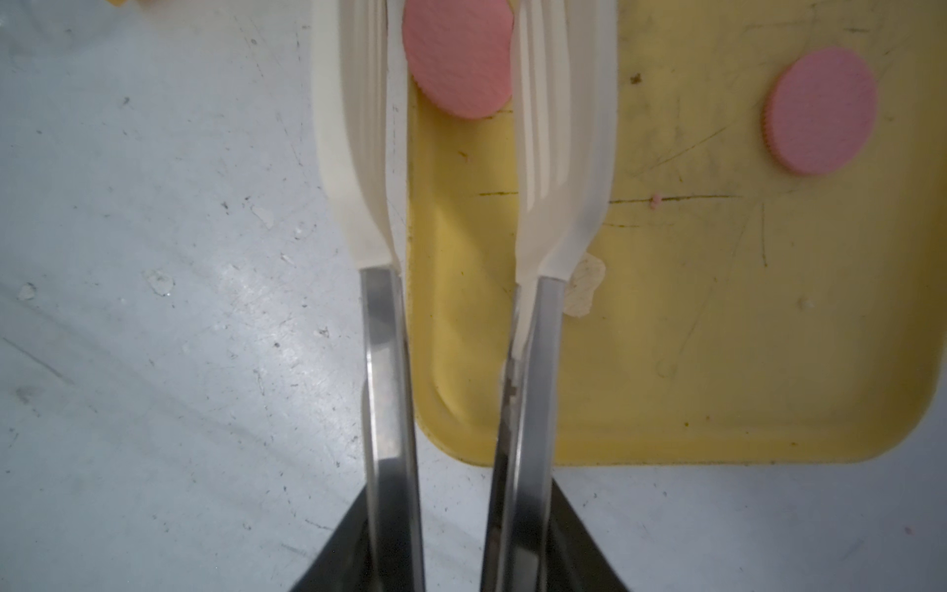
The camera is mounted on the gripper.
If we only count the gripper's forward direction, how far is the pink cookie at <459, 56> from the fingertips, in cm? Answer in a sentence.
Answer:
The pink cookie at <459, 56> lies ahead of the gripper tips, along the gripper axis, by 6.5 cm.
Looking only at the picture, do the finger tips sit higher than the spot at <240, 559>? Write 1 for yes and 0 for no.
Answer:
1.
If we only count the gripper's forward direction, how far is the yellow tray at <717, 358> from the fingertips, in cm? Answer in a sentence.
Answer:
The yellow tray at <717, 358> lies ahead of the gripper tips, along the gripper axis, by 5.4 cm.
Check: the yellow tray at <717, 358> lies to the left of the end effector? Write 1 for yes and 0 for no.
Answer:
0
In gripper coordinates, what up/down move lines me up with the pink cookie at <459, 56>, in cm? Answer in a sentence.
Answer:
The up/down offset of the pink cookie at <459, 56> from the tool axis, in the gripper's own frame, is 10.5 cm up.
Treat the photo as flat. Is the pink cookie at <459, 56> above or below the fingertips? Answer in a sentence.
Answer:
The pink cookie at <459, 56> appears above the fingertips in the photo.
